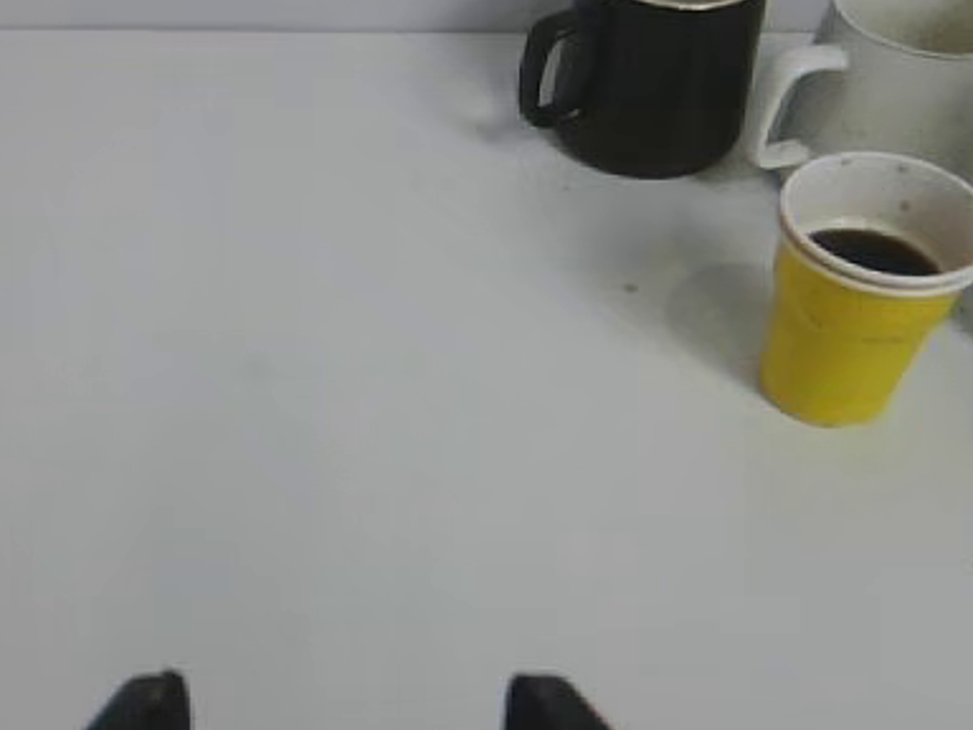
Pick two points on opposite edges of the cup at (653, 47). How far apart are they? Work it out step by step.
True size ≈ 9.8 cm
Opposite edges: (539, 25), (750, 66)
Apparent size = sqrt((750 - 539)^2 + (66 - 25)^2) = 215 px
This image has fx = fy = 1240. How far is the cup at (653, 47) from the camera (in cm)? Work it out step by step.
Depth = focal length * true size / apparent size = 1240 * 9.8 / 215 = 56.5 cm
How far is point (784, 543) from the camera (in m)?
0.44
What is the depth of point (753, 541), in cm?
44.2
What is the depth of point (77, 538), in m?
0.44
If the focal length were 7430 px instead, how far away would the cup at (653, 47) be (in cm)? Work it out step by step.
Depth = focal length * true size / apparent size = 7430 * 9.8 / 215 = 338.7 cm
